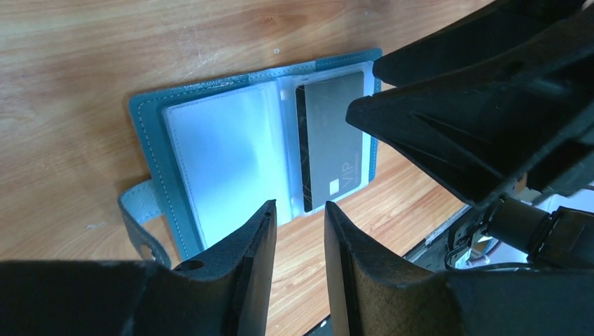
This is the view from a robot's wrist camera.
[request] What's the depth of the spot at (7, 150) in this frame?
[reply] around 11.5 cm
[request] Would the spot at (179, 43) be more than 30 cm from the camera in this shot?
[reply] no
[request] Let me check the distance from the spot at (7, 150) to the spot at (250, 84).
[reply] around 10.4 cm
